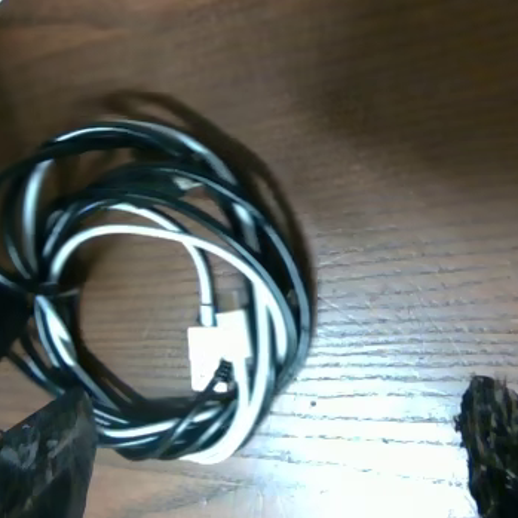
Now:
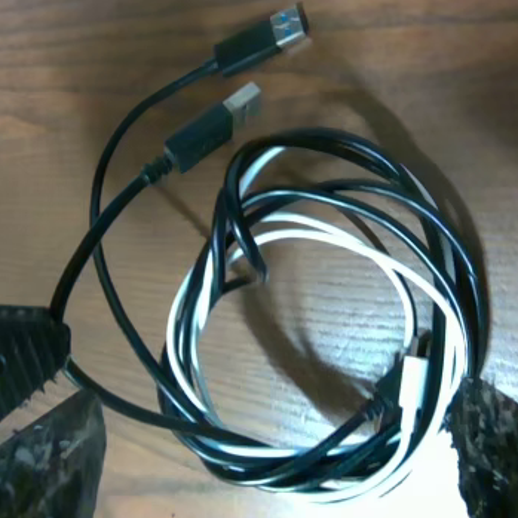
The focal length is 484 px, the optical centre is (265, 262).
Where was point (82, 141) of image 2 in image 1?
out of view
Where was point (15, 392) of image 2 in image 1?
moved
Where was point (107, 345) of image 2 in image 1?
out of view
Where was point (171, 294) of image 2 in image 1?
out of view
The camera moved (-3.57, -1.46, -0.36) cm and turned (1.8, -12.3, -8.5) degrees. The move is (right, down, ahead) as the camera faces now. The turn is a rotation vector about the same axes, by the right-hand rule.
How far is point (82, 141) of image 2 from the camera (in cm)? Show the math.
Match in image 1: out of view, so can't triangulate
Depth by eye ≈ 26.2 cm
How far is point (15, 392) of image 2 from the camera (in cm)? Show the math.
Match in image 1: it moved, so can't triangulate
Depth by eye ≈ 13.0 cm
